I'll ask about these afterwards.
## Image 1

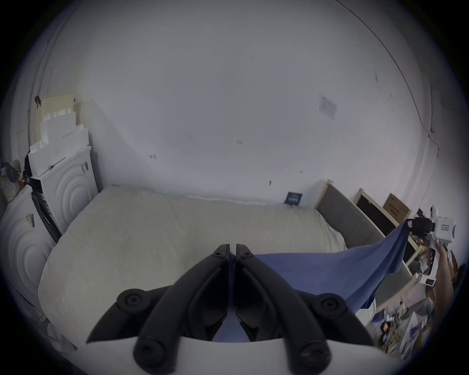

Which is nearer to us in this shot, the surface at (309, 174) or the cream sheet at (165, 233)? cream sheet at (165, 233)
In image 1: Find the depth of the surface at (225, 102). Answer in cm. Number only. 81.9
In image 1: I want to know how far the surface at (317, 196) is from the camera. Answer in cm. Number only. 127.5
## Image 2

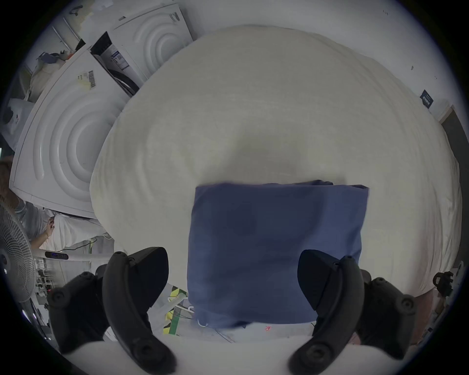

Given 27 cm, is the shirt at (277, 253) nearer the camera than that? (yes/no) Yes
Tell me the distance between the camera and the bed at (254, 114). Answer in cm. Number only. 22.5
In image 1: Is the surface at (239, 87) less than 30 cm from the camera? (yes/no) No
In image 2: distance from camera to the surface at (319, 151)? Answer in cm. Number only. 19.0
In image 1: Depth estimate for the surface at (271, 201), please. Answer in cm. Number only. 126.0
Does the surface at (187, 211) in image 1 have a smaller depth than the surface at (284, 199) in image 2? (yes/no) No
